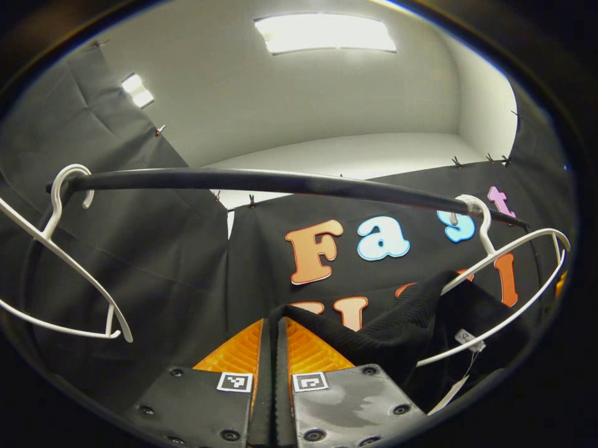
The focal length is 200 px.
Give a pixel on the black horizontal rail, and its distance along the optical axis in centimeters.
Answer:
[275, 184], 13.7 centimeters

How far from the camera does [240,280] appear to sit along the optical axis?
0.886m

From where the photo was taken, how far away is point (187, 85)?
45.60 inches

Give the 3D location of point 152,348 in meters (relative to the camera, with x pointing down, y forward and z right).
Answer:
(0.441, 0.365, -0.428)

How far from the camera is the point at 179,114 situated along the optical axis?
56.41 inches

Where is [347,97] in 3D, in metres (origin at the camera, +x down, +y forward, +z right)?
(-1.375, 1.521, 0.515)

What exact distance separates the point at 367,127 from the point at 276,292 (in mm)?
2046

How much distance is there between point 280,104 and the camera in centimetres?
156.1

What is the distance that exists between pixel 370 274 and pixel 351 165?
46.25 inches

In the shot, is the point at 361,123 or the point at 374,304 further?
the point at 361,123

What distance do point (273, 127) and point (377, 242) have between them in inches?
66.66

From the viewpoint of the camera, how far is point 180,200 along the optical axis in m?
0.744

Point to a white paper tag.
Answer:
(450, 394)

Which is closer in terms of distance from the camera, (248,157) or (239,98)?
(239,98)

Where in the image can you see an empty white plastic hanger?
(70, 260)

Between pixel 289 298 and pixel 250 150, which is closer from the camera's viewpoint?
pixel 289 298

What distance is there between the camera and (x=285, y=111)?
5.399 feet

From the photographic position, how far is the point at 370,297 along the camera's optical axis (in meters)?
0.669

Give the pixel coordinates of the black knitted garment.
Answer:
[405, 326]

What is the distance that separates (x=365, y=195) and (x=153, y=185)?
6.62 inches

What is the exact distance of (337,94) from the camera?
1490mm
